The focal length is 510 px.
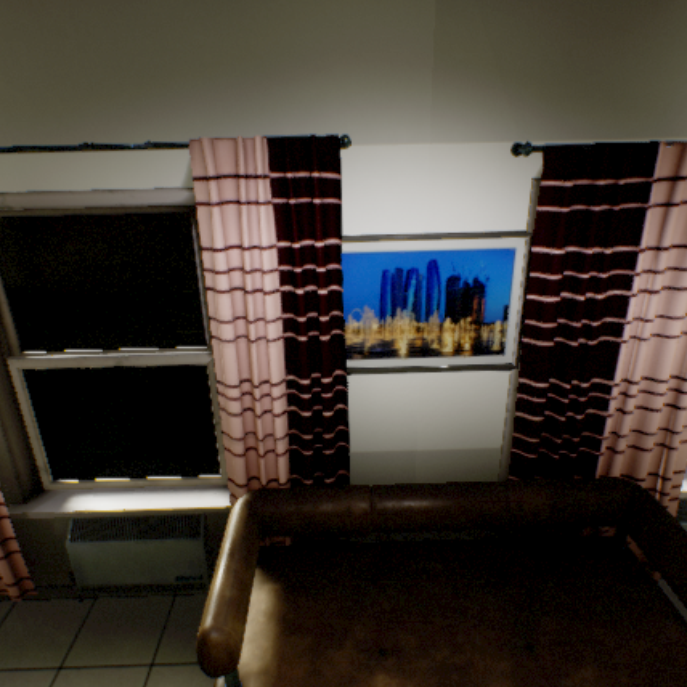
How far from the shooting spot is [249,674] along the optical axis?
2.10m

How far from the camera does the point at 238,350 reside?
2.49 m

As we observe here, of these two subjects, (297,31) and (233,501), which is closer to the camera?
(297,31)

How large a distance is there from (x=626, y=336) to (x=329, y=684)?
6.81 feet

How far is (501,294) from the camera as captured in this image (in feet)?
8.52

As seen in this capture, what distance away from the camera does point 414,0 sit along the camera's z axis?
217cm

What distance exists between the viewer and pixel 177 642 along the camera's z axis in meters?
2.86

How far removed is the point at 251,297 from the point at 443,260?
948mm

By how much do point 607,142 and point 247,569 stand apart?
98.4 inches

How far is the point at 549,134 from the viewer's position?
2.36m

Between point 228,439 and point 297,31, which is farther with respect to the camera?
point 228,439

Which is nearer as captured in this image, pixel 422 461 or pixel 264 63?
pixel 264 63

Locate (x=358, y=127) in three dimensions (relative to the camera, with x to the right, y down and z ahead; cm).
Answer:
(7, -95, 232)

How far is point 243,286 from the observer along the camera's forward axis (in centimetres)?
240

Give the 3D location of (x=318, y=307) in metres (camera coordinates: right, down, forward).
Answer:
(-0.12, -0.16, 2.40)

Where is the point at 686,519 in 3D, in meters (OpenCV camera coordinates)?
(2.01, 1.04, 3.00)

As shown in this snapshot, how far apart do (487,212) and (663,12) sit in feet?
3.39

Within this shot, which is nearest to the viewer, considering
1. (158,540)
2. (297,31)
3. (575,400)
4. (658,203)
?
(297,31)

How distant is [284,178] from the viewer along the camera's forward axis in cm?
224

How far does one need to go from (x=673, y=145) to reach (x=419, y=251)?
115cm

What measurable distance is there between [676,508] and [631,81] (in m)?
2.30

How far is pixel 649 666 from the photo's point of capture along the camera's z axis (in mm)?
2117

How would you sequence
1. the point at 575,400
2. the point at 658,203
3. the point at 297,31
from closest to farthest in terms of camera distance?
the point at 297,31
the point at 658,203
the point at 575,400
